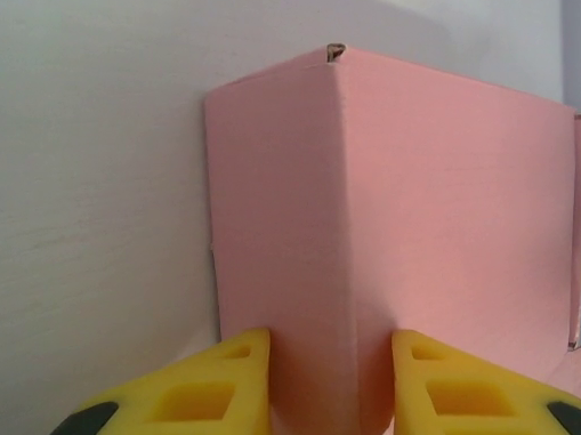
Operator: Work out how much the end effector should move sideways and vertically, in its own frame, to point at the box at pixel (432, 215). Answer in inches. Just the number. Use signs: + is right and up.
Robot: [+1.0, +0.8]
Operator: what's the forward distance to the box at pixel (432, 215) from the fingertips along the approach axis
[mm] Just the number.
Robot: 23
